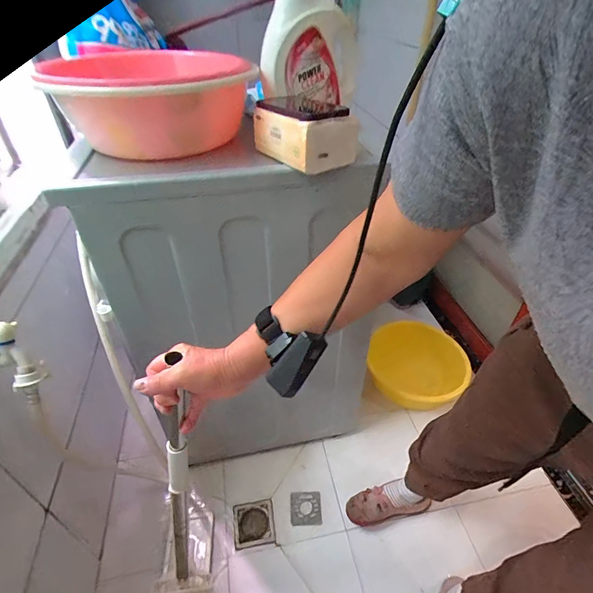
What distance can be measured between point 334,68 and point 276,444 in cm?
95.3

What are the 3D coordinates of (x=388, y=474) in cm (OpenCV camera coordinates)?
(25.7, 50.0, 103.6)

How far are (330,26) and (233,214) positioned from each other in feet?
1.17

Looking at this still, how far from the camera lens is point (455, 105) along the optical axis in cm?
20.4

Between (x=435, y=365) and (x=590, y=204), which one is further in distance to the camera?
(x=435, y=365)

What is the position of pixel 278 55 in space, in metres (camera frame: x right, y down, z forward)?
(-0.030, -0.410, 0.628)

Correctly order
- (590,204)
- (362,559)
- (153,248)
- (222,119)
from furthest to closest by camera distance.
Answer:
1. (362,559)
2. (222,119)
3. (153,248)
4. (590,204)

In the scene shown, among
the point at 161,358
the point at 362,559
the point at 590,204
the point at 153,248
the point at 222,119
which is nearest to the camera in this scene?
the point at 590,204

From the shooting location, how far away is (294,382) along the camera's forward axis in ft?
1.25

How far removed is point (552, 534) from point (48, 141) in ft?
5.33

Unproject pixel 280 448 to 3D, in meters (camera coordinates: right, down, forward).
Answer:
(-0.048, 0.458, 1.108)

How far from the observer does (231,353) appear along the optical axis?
0.42 metres

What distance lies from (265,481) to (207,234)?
76.4 centimetres

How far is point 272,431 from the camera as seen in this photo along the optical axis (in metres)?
1.04

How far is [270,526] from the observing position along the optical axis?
0.96 m

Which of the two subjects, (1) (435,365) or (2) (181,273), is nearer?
(2) (181,273)

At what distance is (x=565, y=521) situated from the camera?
0.87m

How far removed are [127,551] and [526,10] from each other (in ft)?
3.74

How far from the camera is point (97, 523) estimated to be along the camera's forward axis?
0.86m

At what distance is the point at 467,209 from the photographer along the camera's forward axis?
26.9 cm

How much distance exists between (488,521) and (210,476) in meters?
0.74

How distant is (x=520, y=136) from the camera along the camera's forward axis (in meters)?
0.19

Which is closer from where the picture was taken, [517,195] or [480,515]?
[517,195]
